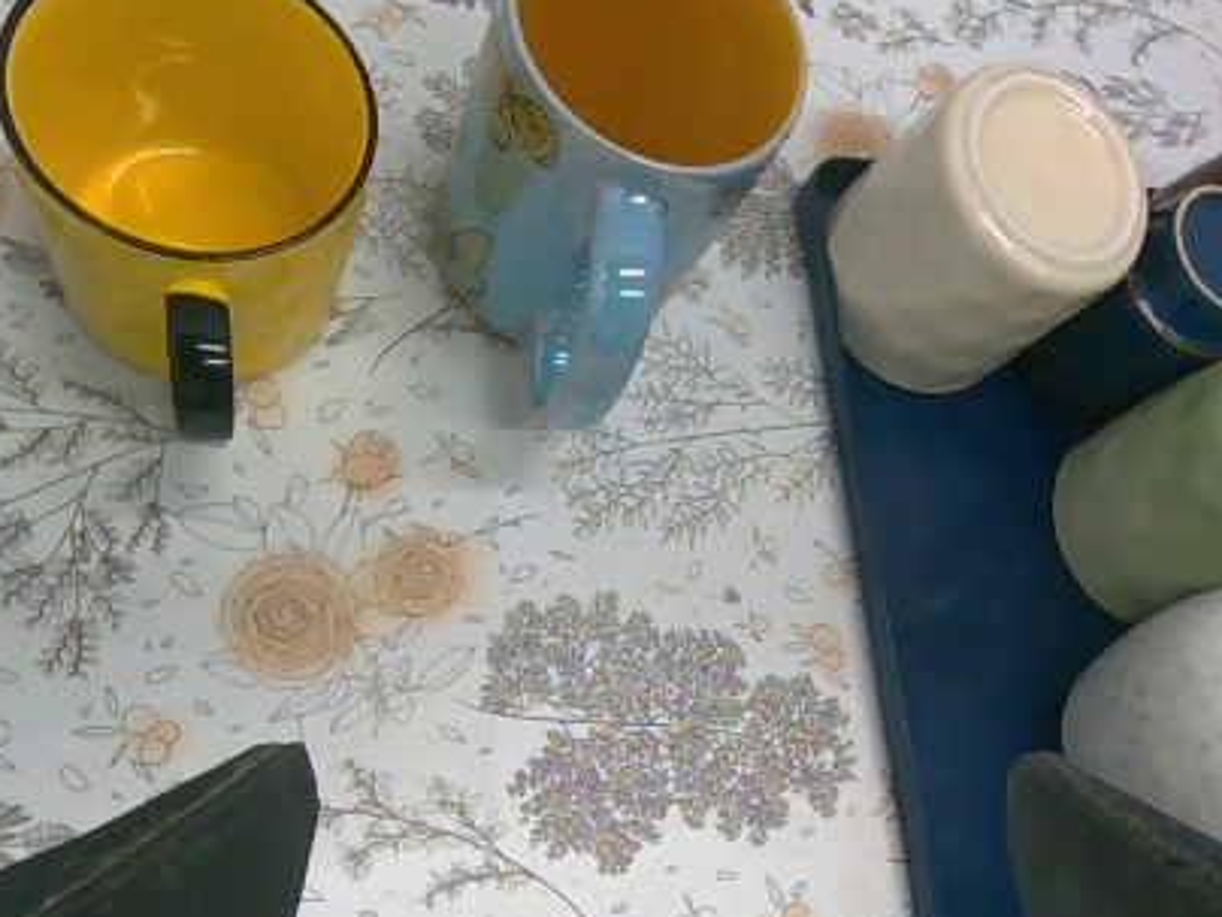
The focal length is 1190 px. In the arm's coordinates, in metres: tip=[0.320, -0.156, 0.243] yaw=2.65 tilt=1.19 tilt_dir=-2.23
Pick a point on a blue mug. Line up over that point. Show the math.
Blue mug: pixel (642, 65)
Going straight down, the gripper lands at: (381, 890)
Gap right in the picture ≈ 0.045 m
Gap up in the picture ≈ 0.230 m
Picture right, in the arm's axes = (cos(yaw), sin(yaw)) = (cos(2.65), sin(2.65)) = (-0.882, 0.472)
Picture up, in the arm's axes = (-sin(yaw), cos(yaw)) = (-0.472, -0.882)
Move = gap right × picture right + gap up × picture up = 0.045 × (-0.882, 0.472) + 0.230 × (-0.472, -0.882) = (-0.148, -0.182) m
Target = tip + move = (0.320, -0.156) + (-0.148, -0.182) = (0.172, -0.338) m
Length of the move = √((-0.148)² + (-0.182)²) = 0.235 m
Lined up to begin with (within 0.02 m)? 0.235 ≥ 0.02, so no
